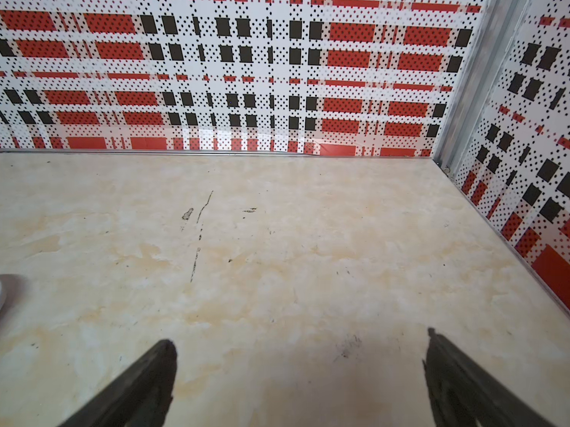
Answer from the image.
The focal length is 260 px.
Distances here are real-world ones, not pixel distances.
Query: Determine the distance from the point at (356, 23) to the point at (0, 195). No need to be exact.
Result: It comes to 54 centimeters.
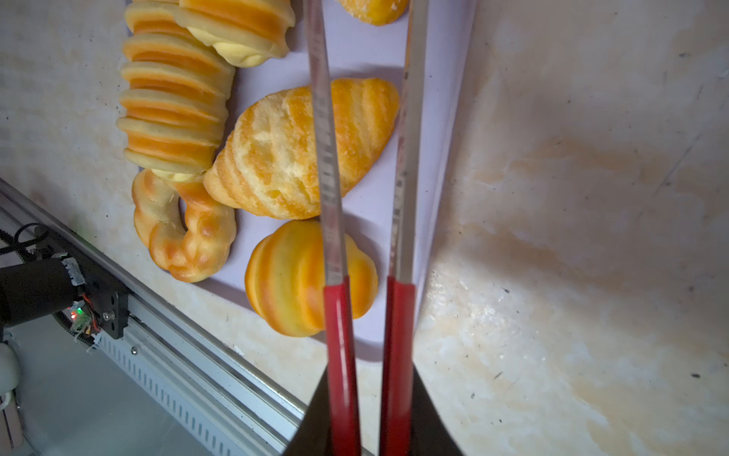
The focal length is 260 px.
Query: Determine the distance from the point at (394, 60) to the point at (95, 76). No need to be exact.
Result: It comes to 32 centimeters.
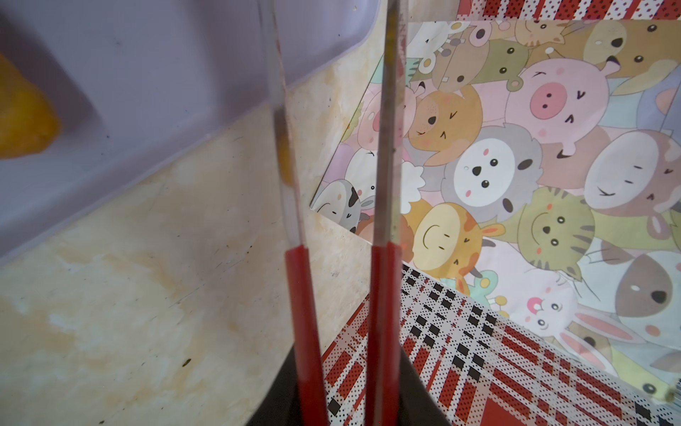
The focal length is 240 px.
Query: Determine the distance from the point at (458, 71) to the point at (545, 104). No need to be exact.
Result: It comes to 7 centimeters.
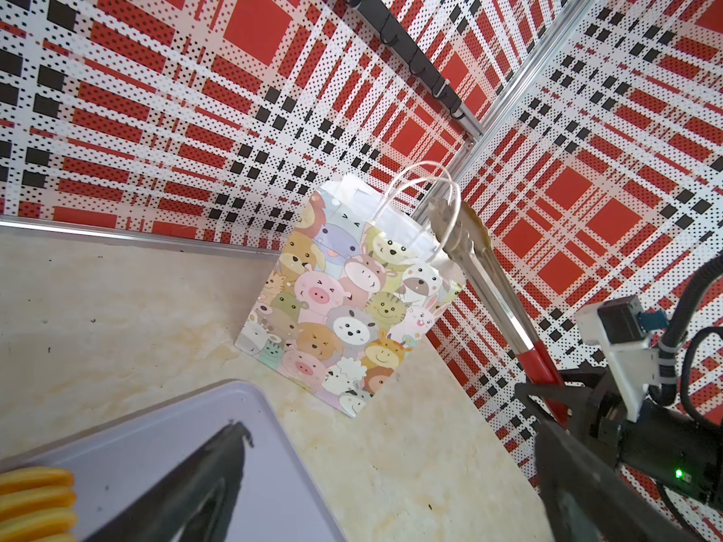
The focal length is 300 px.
Query: Determine the distance from the point at (86, 112) to the point at (541, 156). No need to be exact.
Result: It comes to 82 centimeters.
